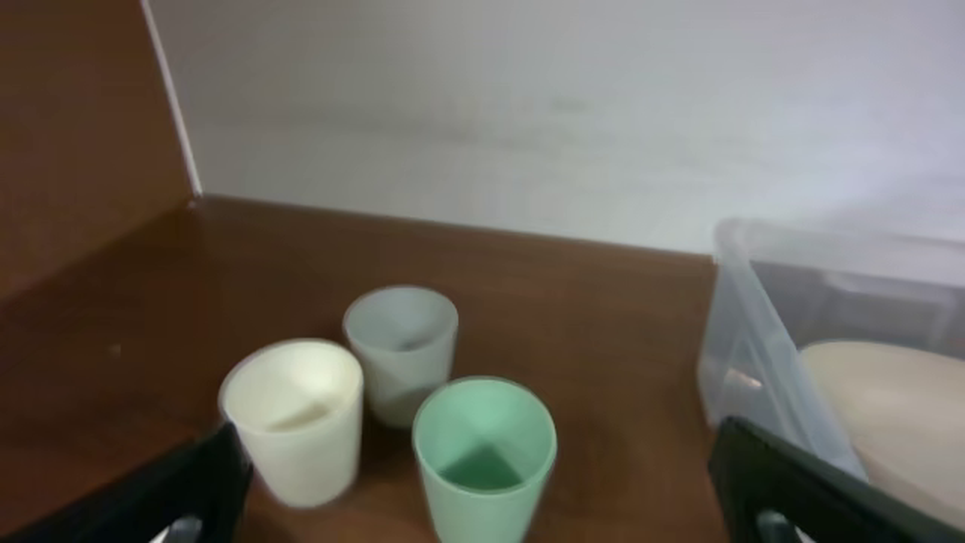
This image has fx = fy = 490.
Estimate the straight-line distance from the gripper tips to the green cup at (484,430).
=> 225 mm
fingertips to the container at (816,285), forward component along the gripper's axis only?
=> 270 mm
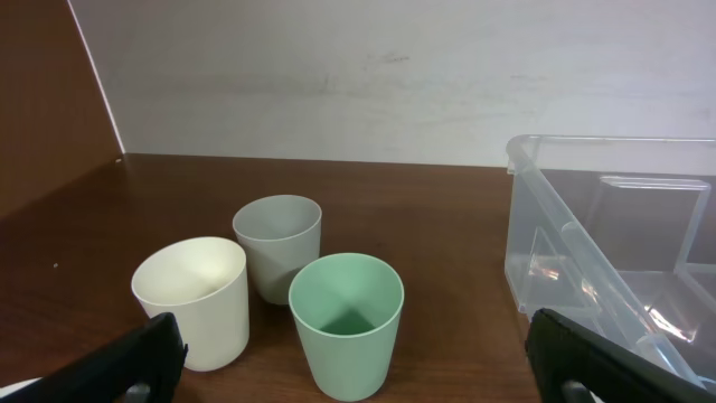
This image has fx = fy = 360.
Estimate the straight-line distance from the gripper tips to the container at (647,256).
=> 386 mm
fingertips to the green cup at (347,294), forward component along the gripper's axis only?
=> 155 mm
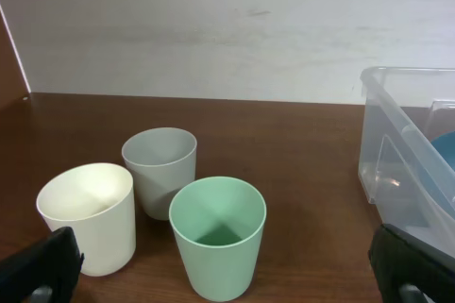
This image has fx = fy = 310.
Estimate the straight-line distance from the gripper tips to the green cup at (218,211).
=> 196 mm
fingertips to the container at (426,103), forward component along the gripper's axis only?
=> 279 mm
